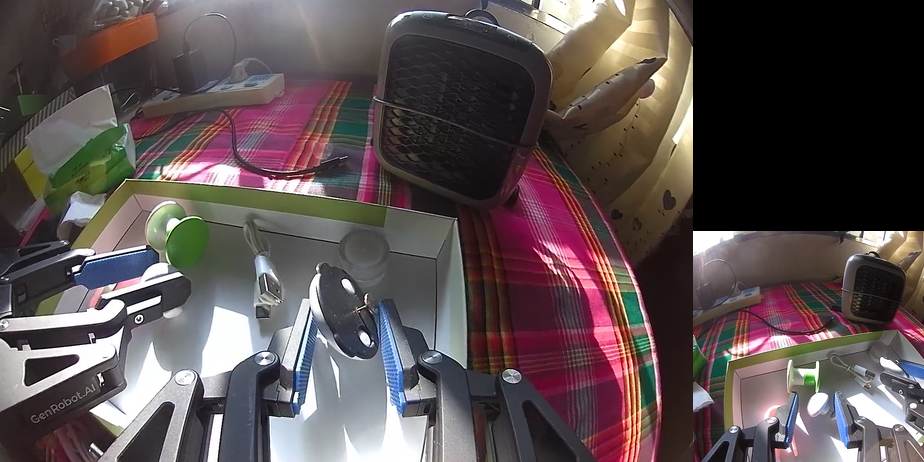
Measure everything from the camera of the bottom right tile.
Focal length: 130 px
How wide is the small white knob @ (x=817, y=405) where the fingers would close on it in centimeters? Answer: Maybe 1.9 cm.
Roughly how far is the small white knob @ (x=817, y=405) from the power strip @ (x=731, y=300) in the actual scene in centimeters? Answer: About 31.7 cm apart.
